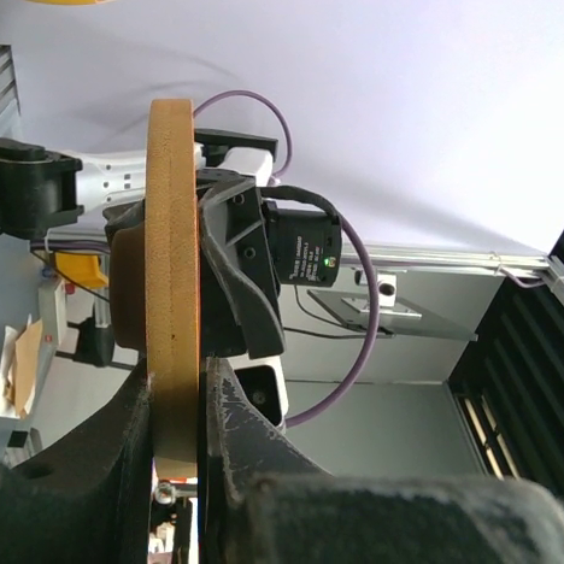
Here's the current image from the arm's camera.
Prompt: How far does the camera sit from the wooden disc at 171,286? I need it in mm. Answer in a sentence.
Response: The wooden disc at 171,286 sits about 114 mm away.

Prompt: Guess the length of the wooden disc at 171,286. I need it in mm. Tell me briefly.
Response: close to 92 mm

Prompt: need width of the wooden disc at 171,286
I need it in mm. Tell me briefly.
Response: Probably around 12 mm.

